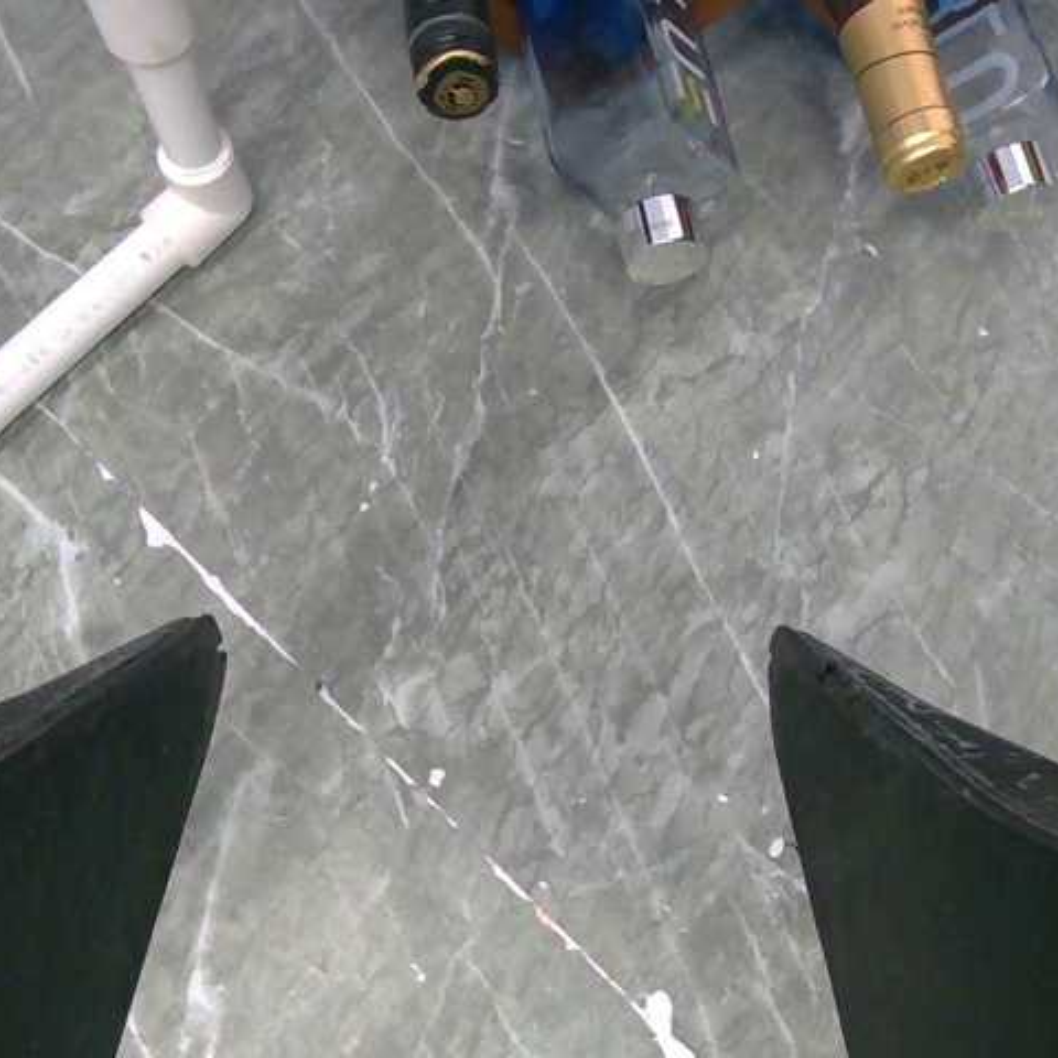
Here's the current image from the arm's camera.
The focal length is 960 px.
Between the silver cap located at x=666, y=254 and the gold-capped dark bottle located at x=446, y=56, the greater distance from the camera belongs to the silver cap.
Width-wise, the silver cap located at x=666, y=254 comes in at 3 centimeters.
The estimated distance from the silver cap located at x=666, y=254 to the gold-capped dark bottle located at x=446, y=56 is 12 centimeters.
